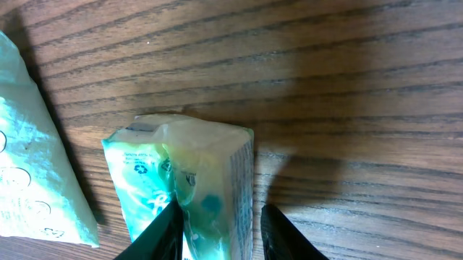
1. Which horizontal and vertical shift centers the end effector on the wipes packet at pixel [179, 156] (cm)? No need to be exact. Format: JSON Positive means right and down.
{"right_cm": -2, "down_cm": -3}
